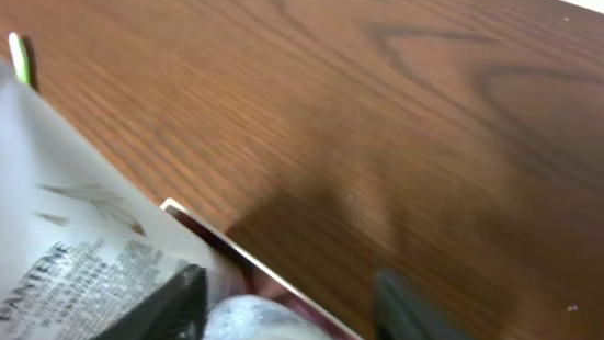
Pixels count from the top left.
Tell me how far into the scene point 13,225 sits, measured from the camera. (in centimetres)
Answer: 7.0
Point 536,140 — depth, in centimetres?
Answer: 26.5
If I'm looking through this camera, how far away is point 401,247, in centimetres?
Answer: 24.5
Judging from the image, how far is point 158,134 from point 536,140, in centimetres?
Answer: 29.4
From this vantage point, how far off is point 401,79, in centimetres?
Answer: 29.3
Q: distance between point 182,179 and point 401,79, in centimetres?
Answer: 19.4
